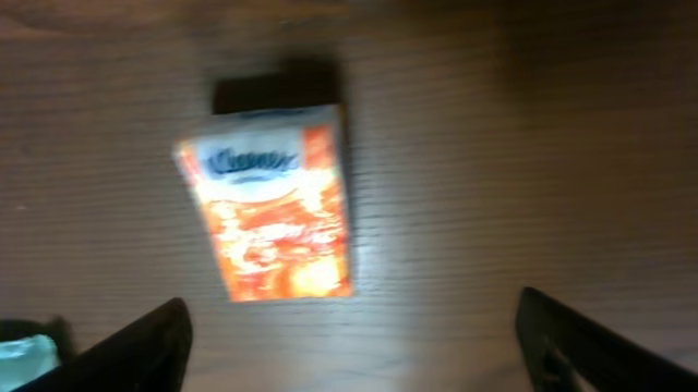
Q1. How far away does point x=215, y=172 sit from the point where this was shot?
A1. I'd say 12 centimetres.

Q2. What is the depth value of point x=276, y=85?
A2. Around 13 centimetres.

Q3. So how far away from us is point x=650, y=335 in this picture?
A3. 19 centimetres.

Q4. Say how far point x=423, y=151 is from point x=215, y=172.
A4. The distance is about 8 centimetres.

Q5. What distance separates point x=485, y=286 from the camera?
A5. Its depth is about 18 centimetres.

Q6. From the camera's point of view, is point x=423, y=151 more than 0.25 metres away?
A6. no

